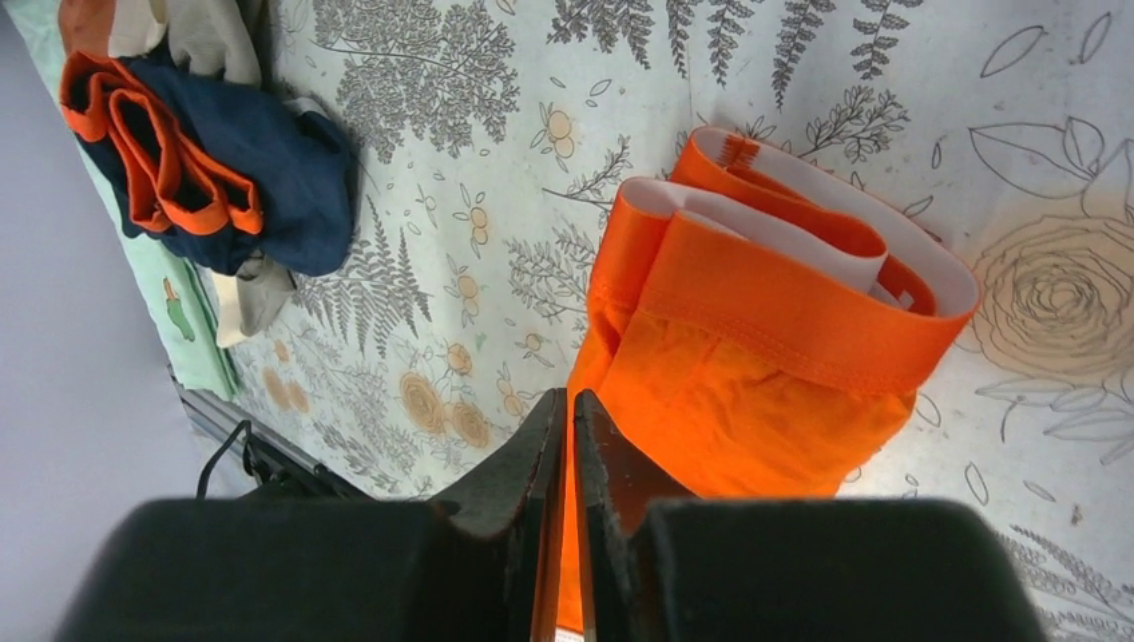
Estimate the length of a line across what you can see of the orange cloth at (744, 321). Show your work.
Actual size ≈ 9.2 cm
Opposite edges: (605, 236), (906, 420)
Size in pixels = sqrt((906 - 605)^2 + (420 - 236)^2) = 353 px
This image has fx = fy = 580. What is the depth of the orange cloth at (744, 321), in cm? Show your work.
Distance from the camera = focal length * actual size / size in pixels = 580 * 9.2 / 353 = 15.1 cm
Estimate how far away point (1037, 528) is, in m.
0.15
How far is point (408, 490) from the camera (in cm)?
38.8
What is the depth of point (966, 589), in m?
0.03
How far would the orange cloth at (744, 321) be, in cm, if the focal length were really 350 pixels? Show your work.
Distance from the camera = focal length * actual size / size in pixels = 350 * 9.2 / 353 = 9.1 cm
